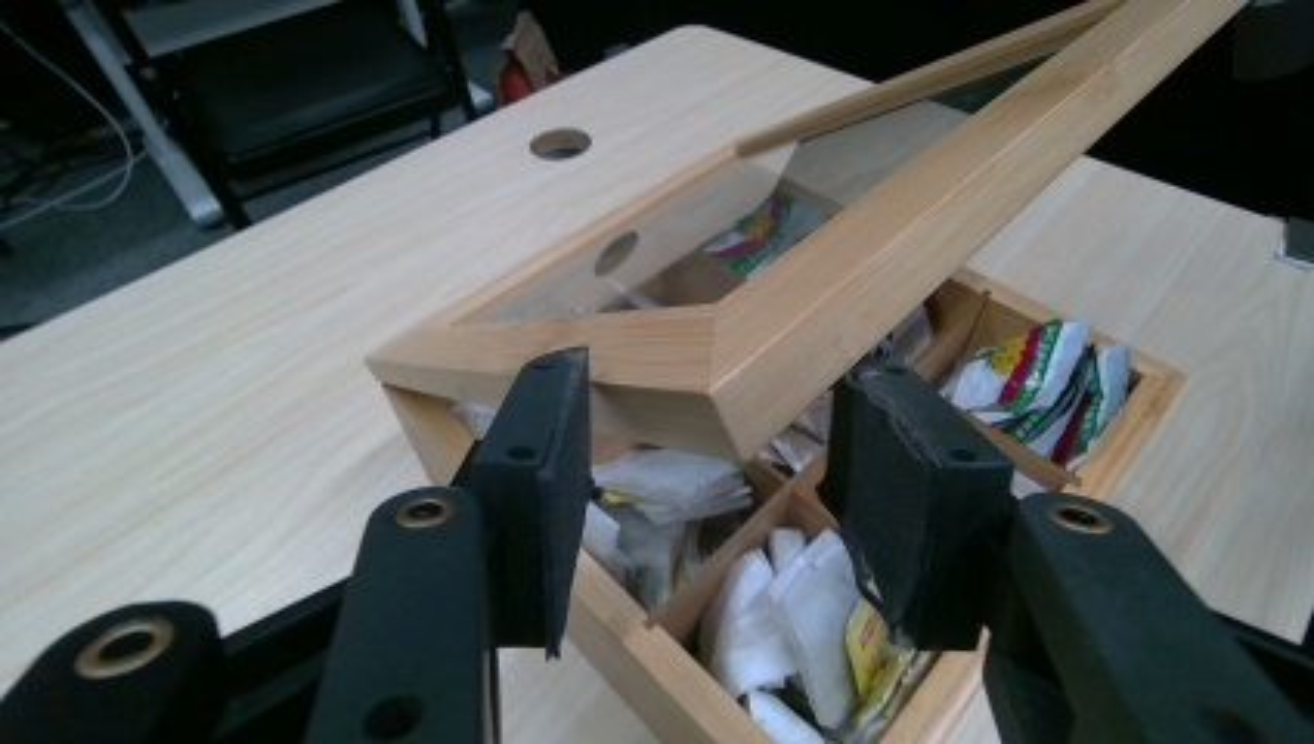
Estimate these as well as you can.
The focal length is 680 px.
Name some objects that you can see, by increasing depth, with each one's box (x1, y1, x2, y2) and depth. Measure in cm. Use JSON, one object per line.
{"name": "white tea bag packet", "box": [769, 530, 858, 728], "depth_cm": 20.4}
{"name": "white tea bag packet", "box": [700, 549, 796, 698], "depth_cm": 21.2}
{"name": "yellow packet", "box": [846, 601, 902, 719], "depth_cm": 21.6}
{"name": "white tea bag packet", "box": [583, 502, 632, 586], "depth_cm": 22.8}
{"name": "white tea bag packet", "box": [769, 527, 806, 574], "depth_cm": 23.2}
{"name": "black chair", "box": [93, 0, 477, 229], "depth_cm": 108.3}

